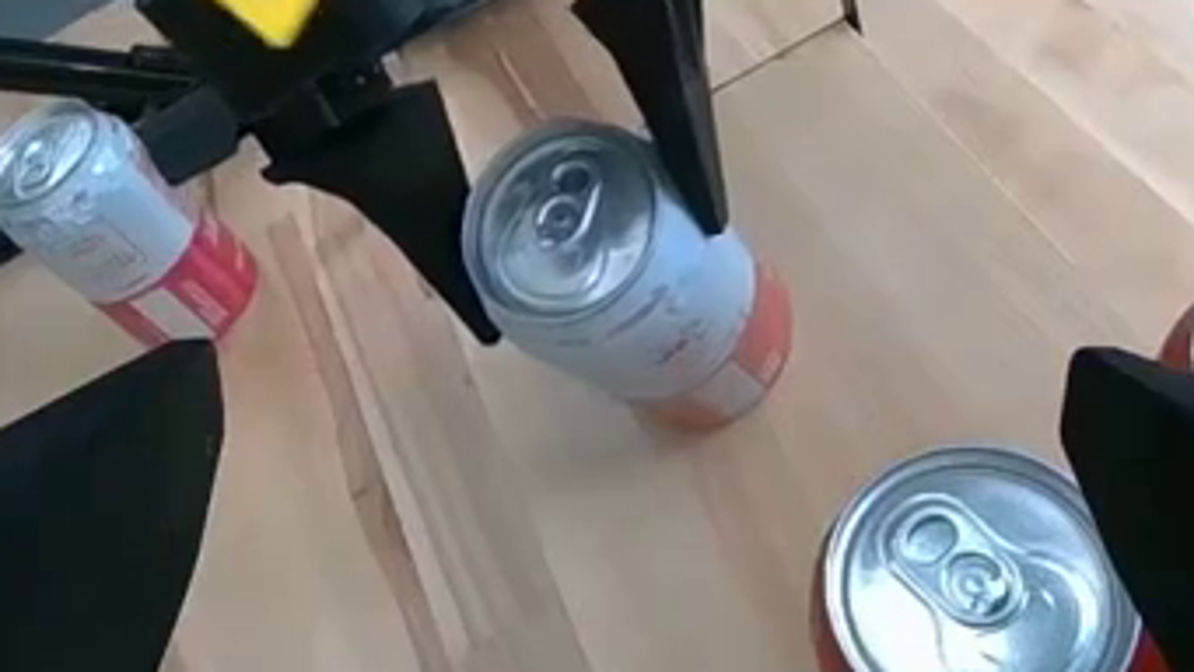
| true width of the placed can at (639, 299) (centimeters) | 5 |
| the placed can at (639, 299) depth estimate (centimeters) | 29 |
